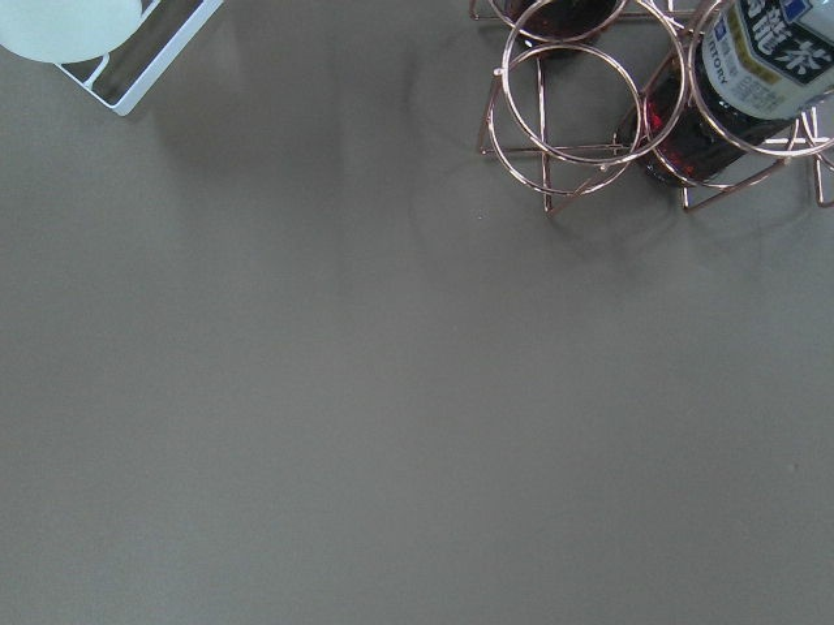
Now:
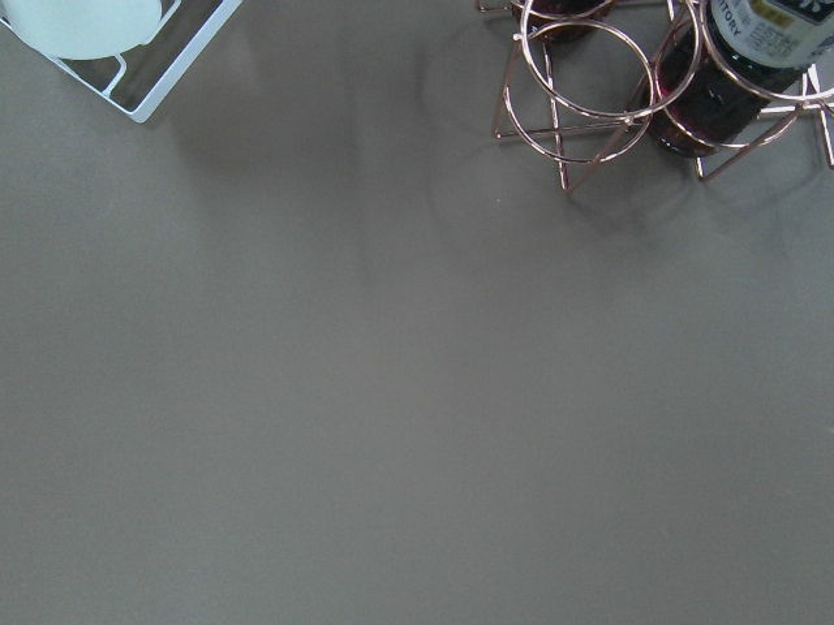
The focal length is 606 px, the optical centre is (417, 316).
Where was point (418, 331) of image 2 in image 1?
[391, 345]
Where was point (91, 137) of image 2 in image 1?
[73, 128]
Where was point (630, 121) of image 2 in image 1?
[605, 168]
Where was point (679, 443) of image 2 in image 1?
[640, 471]
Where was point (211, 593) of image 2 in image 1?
[176, 586]
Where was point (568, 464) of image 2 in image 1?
[530, 484]
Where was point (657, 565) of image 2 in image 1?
[608, 587]
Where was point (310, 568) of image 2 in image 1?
[273, 568]
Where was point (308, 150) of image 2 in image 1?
[291, 154]
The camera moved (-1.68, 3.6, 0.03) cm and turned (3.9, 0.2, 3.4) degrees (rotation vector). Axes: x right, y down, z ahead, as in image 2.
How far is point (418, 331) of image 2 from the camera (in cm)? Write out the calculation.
Same point in image 1: (391, 345)
Lens distortion: small
Corrected for the turn = (391, 345) rotated by (-3.9, -0.2, -3.4) degrees = (392, 388)
Parallax in y = 388 - 331 = 57 px
Pixels from centre = 388 - 316 = 72 px
Depth = (focal length · move down - pixels from centre · move ahead) / parallax = (606 · 3.6 - 72 · 0.03) / 57 = (2181.6 - 2.16) / 57 = 2179.44 / 57 = 38.2 cm
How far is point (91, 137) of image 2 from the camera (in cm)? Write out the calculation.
Same point in image 1: (73, 128)
Lens distortion: small
Corrected for the turn = (73, 128) rotated by (-3.9, -0.2, -3.4) degrees = (67, 192)
Parallax in y = 192 - 137 = 55 px
Pixels from centre = 192 - 316 = -124 px
Depth = (focal length · move down - pixels from centre · move ahead) / parallax = (606 · 3.6 - (-124) · 0.03) / 55 = (2181.6 - (-3.72)) / 55 = 2185.32 / 55 = 39.7 cm
